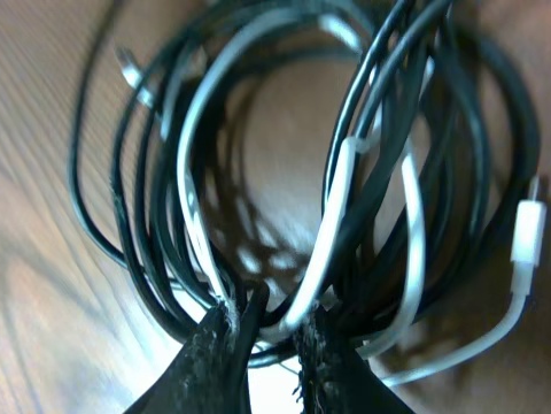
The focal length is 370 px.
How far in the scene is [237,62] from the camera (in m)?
0.153

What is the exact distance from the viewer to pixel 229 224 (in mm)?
152

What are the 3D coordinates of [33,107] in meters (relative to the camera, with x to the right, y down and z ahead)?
(-0.143, -0.059, 0.212)

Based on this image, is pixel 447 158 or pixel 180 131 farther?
pixel 180 131

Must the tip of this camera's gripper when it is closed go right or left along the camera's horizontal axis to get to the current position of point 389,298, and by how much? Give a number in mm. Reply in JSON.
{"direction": "right", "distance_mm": 42}

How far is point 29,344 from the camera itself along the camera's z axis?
20.3 cm

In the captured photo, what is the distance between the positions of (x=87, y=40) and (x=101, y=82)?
28 millimetres

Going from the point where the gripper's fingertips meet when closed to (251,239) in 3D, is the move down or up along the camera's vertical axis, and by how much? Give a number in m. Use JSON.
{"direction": "up", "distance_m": 0.021}

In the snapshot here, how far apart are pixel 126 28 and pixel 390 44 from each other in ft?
0.454

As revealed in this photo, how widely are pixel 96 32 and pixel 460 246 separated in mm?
200

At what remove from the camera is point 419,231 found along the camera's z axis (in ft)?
0.365

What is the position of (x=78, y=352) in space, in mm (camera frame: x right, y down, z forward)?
(-101, 75, 186)

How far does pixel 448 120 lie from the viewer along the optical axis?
0.118m

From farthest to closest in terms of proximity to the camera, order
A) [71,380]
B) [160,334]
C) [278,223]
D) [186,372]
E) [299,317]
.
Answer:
[71,380] → [160,334] → [278,223] → [299,317] → [186,372]

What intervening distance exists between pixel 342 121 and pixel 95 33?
15.6cm

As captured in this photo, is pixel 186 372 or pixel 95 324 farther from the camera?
pixel 95 324

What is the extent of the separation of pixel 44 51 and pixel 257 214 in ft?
0.565

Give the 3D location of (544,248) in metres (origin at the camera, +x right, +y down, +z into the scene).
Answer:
(0.077, 0.012, 0.110)

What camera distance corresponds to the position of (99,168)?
0.611 feet

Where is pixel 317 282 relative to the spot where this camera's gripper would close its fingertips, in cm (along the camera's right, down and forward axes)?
(1.6, -1.5, 0.3)

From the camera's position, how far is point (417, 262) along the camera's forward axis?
0.111 meters

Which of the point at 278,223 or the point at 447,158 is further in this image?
the point at 278,223

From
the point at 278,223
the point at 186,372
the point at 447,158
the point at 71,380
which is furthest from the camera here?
the point at 71,380

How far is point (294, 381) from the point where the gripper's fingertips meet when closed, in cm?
5.3

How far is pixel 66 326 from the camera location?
0.191 m

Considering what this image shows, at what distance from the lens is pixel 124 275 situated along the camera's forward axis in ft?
0.576

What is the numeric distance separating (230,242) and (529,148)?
0.347ft
